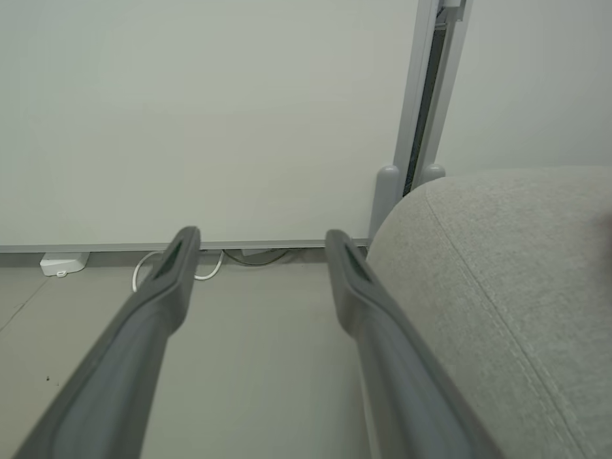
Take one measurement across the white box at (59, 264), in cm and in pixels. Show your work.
True size ≈ 10.0 cm
Opposite edges: (40, 265), (85, 264)
Apparent size = √((85 - 40)² + (265 - 264)²) = 45 px
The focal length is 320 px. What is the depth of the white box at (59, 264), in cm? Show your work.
Depth = focal length × true size / apparent size = 320 × 10.0 / 45 = 71.1 cm
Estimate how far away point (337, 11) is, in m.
0.457
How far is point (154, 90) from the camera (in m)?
0.527
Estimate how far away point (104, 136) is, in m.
0.574
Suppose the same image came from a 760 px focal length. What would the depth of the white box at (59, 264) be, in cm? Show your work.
Depth = focal length × true size / apparent size = 760 × 10.0 / 45 = 168.9 cm
